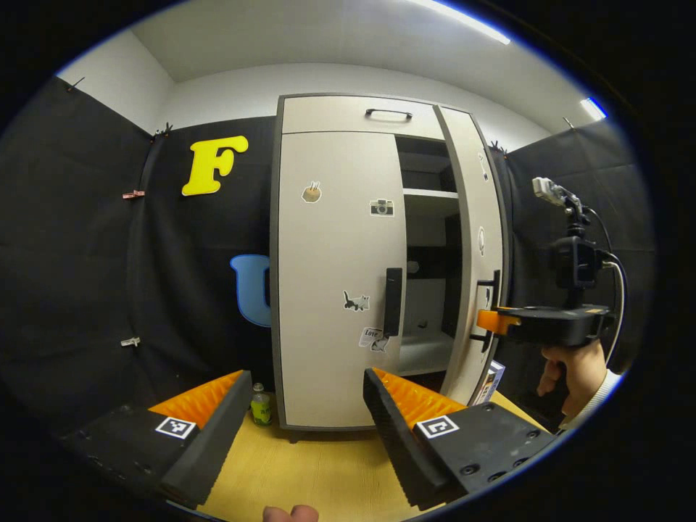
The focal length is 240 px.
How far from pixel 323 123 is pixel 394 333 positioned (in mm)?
542

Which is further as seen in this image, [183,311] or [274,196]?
[183,311]

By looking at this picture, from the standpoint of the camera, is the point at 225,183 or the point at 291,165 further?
the point at 225,183

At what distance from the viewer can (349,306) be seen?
0.46 m

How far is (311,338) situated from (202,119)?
4.029 feet

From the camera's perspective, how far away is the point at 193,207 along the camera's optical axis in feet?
2.50

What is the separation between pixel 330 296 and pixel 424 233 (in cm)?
48.3

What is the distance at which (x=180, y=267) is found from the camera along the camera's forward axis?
2.467 ft

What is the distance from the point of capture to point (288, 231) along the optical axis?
1.460ft

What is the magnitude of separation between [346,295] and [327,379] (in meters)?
0.23

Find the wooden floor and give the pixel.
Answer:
[307,471]

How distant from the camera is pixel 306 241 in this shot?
0.45 metres

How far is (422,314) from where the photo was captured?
2.556 feet

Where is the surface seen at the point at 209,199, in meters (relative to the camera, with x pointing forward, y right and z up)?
(0.773, -0.537, 0.285)

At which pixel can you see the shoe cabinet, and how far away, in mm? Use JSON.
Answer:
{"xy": [344, 117], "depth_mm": 457}

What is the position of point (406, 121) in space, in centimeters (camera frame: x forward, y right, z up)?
(46.6, 16.3, 38.7)

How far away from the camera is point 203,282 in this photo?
30.35 inches

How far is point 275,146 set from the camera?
0.44 meters
